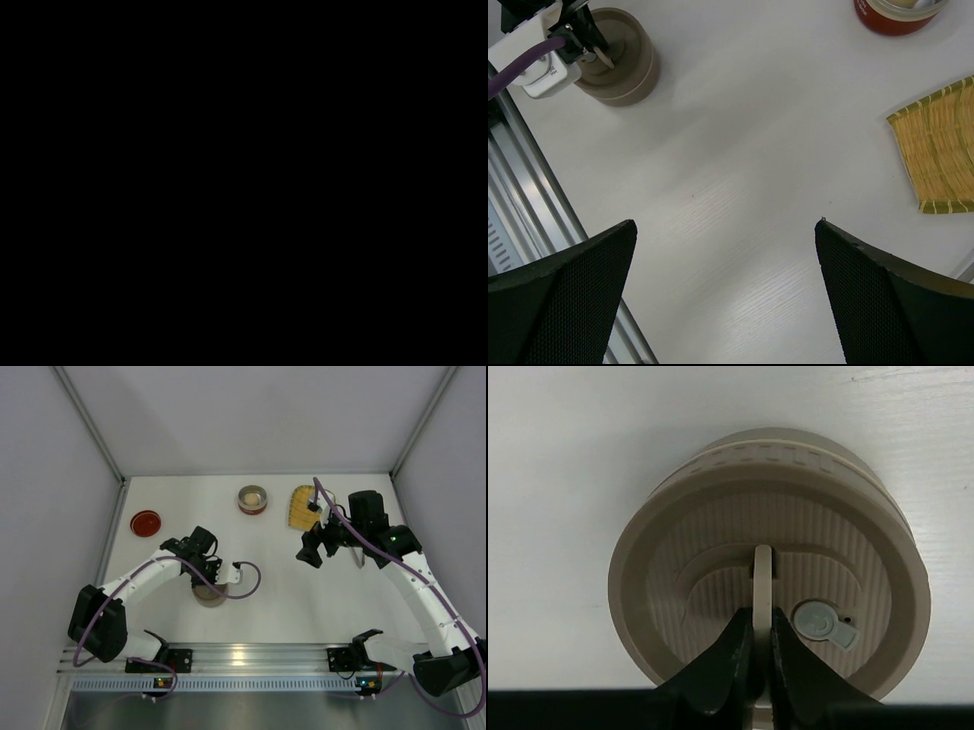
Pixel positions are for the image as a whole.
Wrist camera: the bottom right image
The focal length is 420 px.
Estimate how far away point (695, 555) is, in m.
0.138
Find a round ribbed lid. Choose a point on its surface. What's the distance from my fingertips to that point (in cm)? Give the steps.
Where the fingertips would meet: pixel (761, 619), depth ~ 14.9 cm
Round ribbed lid: pixel (871, 555), depth ~ 13.4 cm
Ahead = object depth - fingertip depth = 13.4 - 14.9 = -1.5 cm
Right of the fingertips ~ 3.5 cm
Down from the fingertips ~ -2.2 cm
Distance = sqrt(ahead**2 + right**2 + down**2) = sqrt((-1.5)**2 + 3.5**2 + (-2.2)**2) = 4.4 cm
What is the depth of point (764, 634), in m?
0.121
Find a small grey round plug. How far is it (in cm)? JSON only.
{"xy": [815, 621], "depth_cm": 14.4}
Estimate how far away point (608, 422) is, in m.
0.173
